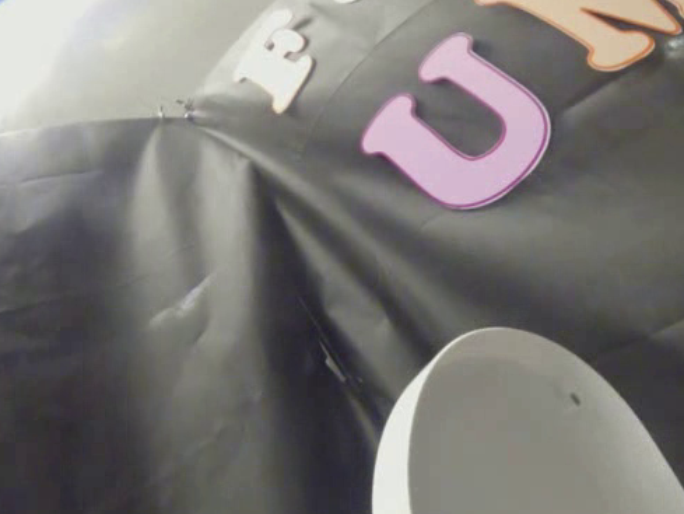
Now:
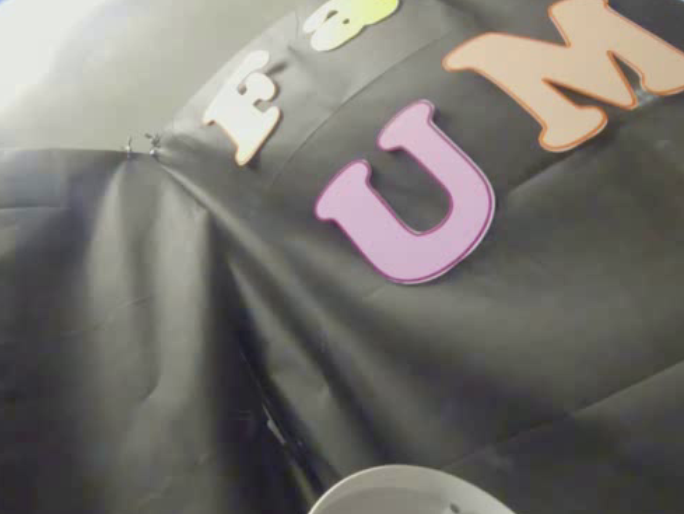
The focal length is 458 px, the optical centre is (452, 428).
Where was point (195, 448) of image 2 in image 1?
[250, 388]
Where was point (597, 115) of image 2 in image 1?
[643, 39]
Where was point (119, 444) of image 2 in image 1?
[169, 389]
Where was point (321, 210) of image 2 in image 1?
[367, 145]
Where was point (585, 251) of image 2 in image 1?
[651, 166]
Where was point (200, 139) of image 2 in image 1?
[234, 96]
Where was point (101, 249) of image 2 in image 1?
[140, 205]
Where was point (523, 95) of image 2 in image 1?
[564, 23]
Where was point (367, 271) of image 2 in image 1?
[421, 200]
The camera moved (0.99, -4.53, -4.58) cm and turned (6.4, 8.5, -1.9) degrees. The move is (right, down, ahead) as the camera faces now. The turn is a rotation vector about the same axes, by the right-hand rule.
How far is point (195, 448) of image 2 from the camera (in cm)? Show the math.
Match in image 1: (250, 388)
Lens distortion: too large to triangulate
Depth by eye ~ 60.9 cm
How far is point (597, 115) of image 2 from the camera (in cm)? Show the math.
Match in image 1: (643, 39)
Lens distortion: too large to triangulate
Depth by eye ~ 51.1 cm
